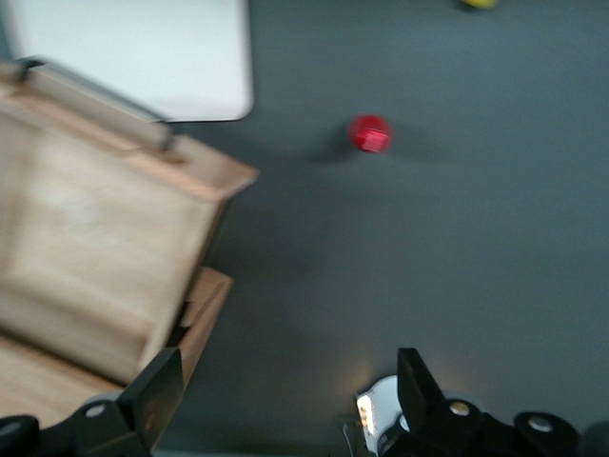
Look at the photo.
Q1. Does the surface at (281, 46) appear closer to the camera than the drawer at (96, 248) in this picture?
A1. no

Q2. distance from camera to the surface at (509, 80)? Tell me briefly.
A2. Around 22.5 in.

Q3. Find the depth of the surface at (242, 206). Tell me briefly.
A3. Maybe 26.4 in.

